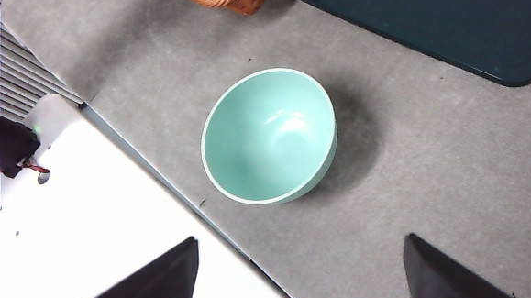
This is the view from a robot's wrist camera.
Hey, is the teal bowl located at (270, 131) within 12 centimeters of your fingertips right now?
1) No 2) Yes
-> 1
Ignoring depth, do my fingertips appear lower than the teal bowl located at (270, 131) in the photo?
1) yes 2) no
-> 1
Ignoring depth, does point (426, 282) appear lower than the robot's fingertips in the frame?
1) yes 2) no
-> 1
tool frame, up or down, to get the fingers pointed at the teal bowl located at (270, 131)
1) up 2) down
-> 2
